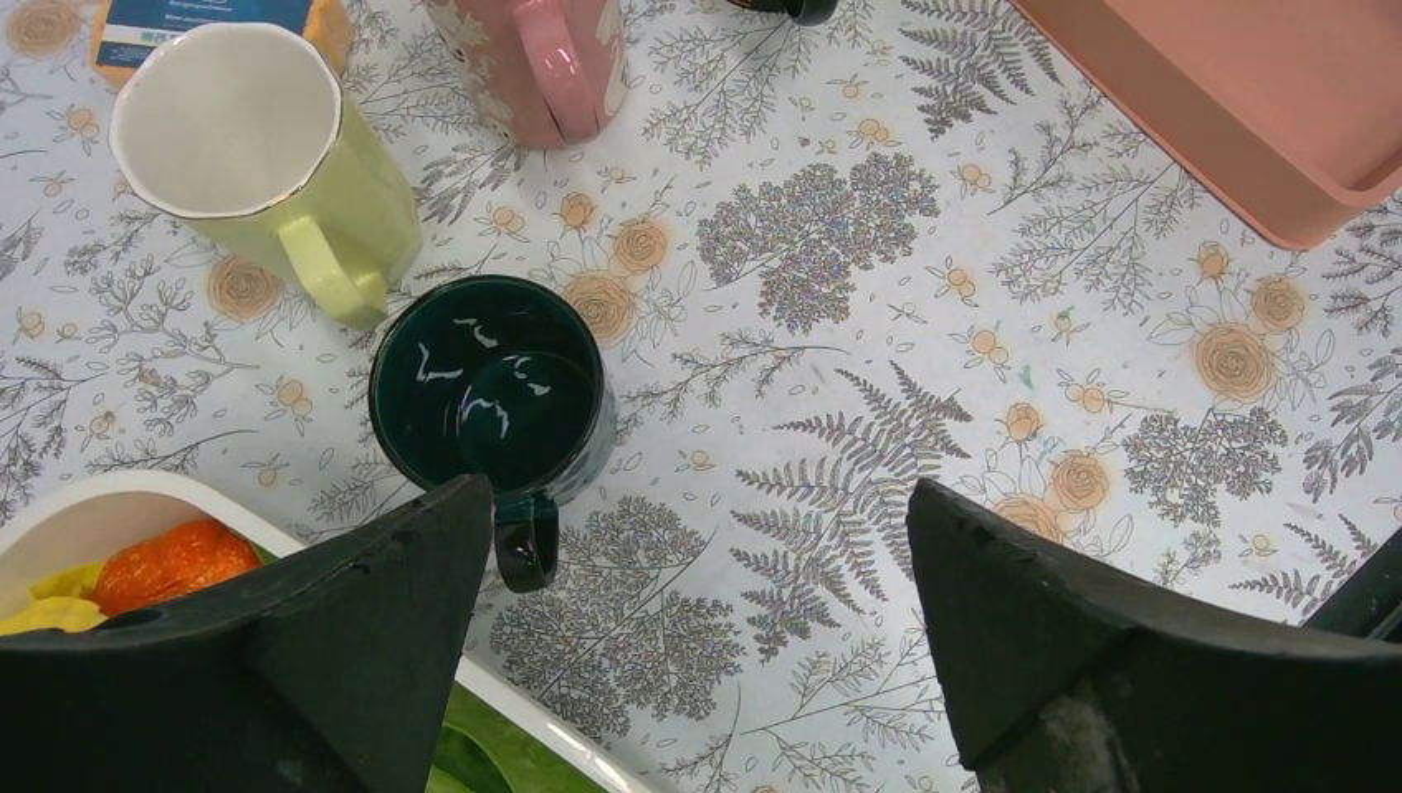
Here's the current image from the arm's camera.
Give your best guess for how wide the light green mug seen at (250,152) is. Use mm. Roughly is fine. Spell it out.

seventy-six millimetres

how far away is the pink mug seen at (538,48) from the camera in this shot
Use mm. Roughly is fine. Spell it out.

two hundred sixty-eight millimetres

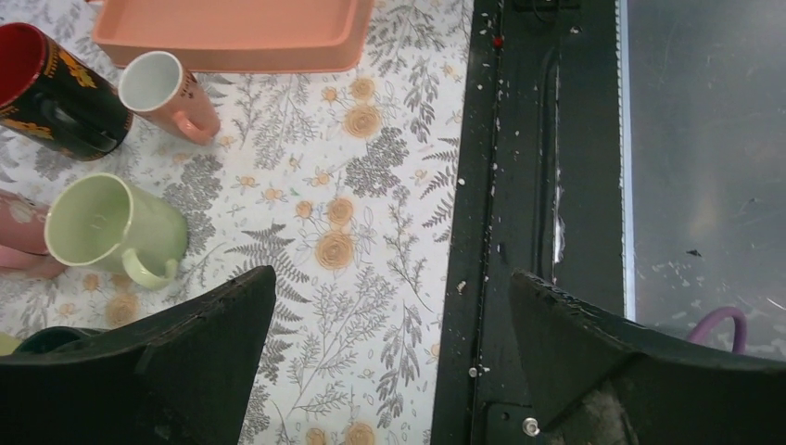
Give your best guess for how wide the light green cup seen at (132,222) is. Use mm. Roughly is fine. Spell it out.

eighty-one millimetres

how far away is the light green cup seen at (132,222) from the camera in this shot
Use mm. Roughly is fine. Spell it out.

three hundred forty-six millimetres

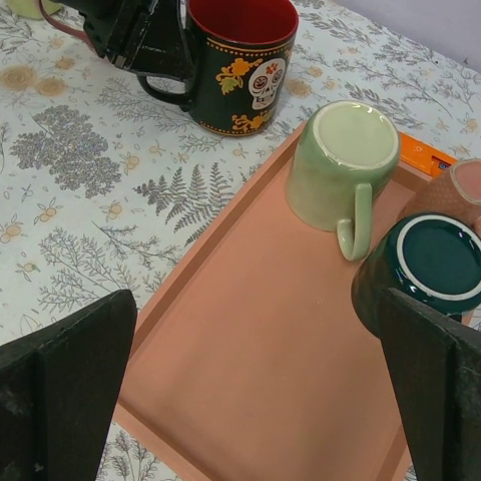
Give your best guess for how wide the pale green mug seen at (349,144) is. Use mm. Roughly is fine. Spell it out.

seventy-eight millimetres

how far away is the pale green mug seen at (349,144) from the camera in this shot
Use mm. Roughly is fine. Spell it out.

three hundred forty-seven millimetres

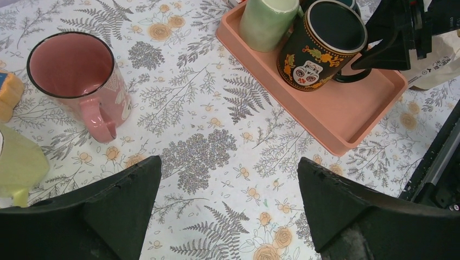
Give your best guess for how wide the pink mug seen at (74,73) is. Use mm. Roughly is fine. Spell it out.

eighty-four millimetres

how far away is the tray seen at (339,111) from the camera in this shot
Use mm. Roughly is fine. Spell it out.

four hundred thirty-six millimetres

